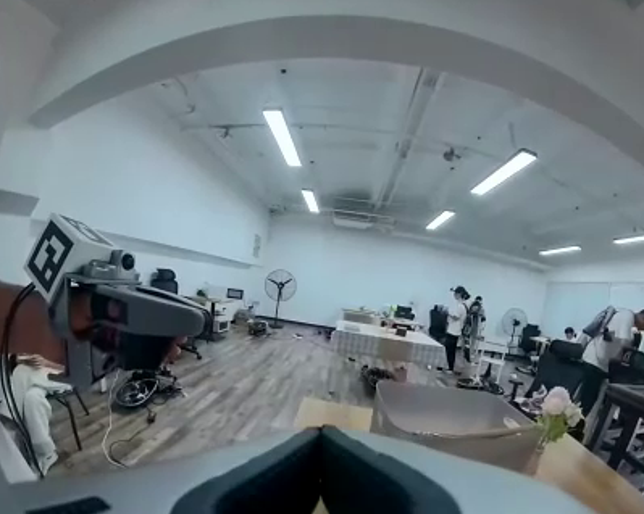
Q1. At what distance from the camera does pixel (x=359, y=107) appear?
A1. The camera is 2808 mm from pixel (x=359, y=107).

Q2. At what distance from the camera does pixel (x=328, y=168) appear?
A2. The camera is 4385 mm from pixel (x=328, y=168).

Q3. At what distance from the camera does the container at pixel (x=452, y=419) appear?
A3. The camera is 534 mm from the container at pixel (x=452, y=419).

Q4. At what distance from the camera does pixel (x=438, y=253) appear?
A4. The camera is 5689 mm from pixel (x=438, y=253).

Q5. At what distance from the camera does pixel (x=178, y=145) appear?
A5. The camera is 2937 mm from pixel (x=178, y=145).

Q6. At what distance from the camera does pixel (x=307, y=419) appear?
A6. The camera is 695 mm from pixel (x=307, y=419).

